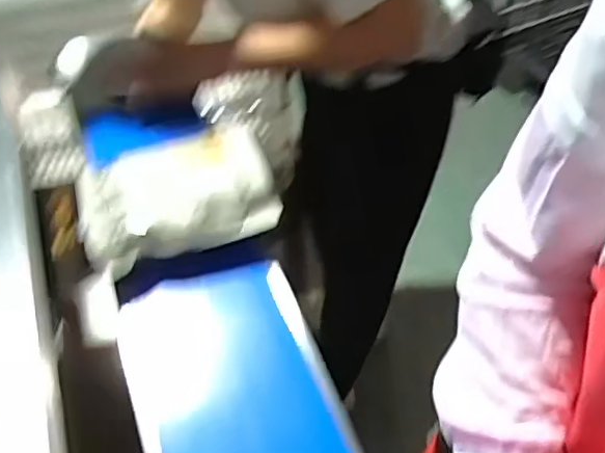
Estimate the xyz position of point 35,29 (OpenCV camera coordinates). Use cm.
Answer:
(-59.1, -43.6, 134.9)

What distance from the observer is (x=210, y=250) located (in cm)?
56.2

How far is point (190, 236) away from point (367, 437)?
67.8 centimetres

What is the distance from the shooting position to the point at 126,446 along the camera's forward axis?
0.630 metres

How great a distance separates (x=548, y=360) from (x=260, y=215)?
1.006 ft

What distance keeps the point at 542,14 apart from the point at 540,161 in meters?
2.305

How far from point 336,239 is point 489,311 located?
3.681ft

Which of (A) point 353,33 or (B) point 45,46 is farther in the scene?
(B) point 45,46

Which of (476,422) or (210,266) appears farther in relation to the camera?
(210,266)

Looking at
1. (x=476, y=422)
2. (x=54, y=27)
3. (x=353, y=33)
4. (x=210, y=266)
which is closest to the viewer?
(x=476, y=422)

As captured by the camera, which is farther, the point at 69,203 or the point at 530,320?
the point at 69,203

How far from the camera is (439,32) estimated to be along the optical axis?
0.817 m

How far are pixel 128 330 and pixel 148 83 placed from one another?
0.345 metres

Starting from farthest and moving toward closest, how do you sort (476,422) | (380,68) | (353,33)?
(380,68), (353,33), (476,422)

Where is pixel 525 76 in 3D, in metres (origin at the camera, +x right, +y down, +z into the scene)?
(0.870, -0.585, 2.386)

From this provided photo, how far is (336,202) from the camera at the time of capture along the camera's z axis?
1418mm

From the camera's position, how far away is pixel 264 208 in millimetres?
576

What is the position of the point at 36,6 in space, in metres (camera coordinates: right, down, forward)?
(-0.560, -0.462, 1.281)

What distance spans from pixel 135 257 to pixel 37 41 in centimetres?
105.8

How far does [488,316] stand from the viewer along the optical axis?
1.130 feet

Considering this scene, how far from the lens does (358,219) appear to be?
1442 mm

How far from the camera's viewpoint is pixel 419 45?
81.5 cm

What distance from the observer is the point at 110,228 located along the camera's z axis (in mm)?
559
